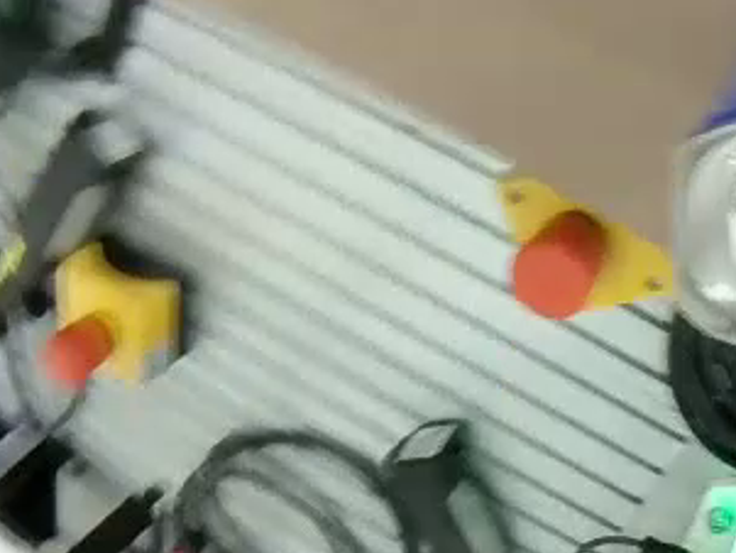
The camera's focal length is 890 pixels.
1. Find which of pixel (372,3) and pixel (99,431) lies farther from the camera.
Pixel (99,431).
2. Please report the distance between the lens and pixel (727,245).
147 mm.
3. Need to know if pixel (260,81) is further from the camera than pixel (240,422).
No.
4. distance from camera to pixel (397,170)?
475 mm.
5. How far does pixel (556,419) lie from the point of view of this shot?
491 mm.
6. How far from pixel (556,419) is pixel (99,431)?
426 mm.
